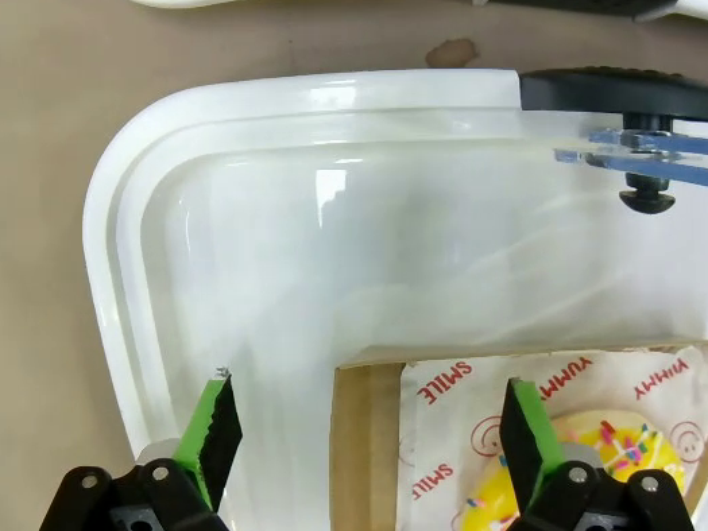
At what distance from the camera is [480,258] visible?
154mm

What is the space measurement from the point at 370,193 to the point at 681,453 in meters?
0.158

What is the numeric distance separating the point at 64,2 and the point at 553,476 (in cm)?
21.2

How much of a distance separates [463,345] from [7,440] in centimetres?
21.7

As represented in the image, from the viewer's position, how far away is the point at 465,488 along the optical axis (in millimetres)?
176

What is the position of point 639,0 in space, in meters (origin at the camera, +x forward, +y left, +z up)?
(0.112, -0.085, 0.078)

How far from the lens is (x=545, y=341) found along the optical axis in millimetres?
162

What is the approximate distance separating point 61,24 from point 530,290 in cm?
19.2

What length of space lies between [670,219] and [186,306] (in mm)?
172

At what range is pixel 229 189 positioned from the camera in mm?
149

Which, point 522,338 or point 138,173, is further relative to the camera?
point 522,338

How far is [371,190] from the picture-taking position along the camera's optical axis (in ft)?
0.489

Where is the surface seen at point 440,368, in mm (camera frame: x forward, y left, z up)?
(164, -30, -35)

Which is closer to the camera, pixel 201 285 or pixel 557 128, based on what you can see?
pixel 557 128

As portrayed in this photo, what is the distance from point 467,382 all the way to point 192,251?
103 millimetres

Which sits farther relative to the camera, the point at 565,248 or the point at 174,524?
the point at 565,248

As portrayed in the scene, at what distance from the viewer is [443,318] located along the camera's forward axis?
15.9cm

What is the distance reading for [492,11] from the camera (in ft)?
0.454

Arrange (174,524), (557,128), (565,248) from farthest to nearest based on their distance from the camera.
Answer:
(565,248)
(557,128)
(174,524)

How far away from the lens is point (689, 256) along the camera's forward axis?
153mm

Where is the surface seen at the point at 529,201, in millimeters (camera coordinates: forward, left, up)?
(149, -56, 21)

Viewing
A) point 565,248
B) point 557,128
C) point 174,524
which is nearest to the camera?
point 174,524

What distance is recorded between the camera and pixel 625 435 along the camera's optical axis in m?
0.140
